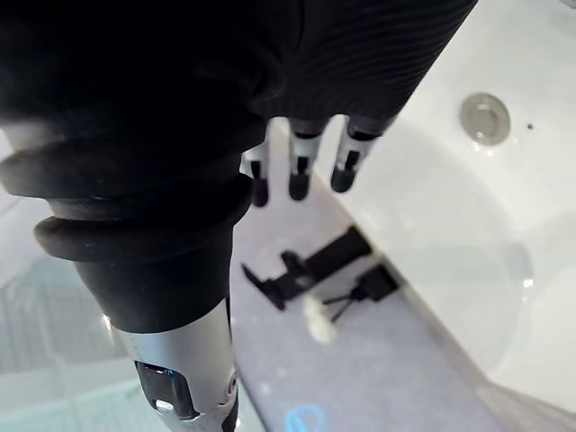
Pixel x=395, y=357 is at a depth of 41.4 cm.
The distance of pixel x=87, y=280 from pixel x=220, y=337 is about 3.9 cm.
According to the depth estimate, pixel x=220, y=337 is 8.3 cm from the camera.
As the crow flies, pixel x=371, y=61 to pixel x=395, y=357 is 44.9 cm.
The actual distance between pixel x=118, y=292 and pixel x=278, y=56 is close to 6.3 cm.
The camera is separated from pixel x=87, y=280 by 6.1 cm.
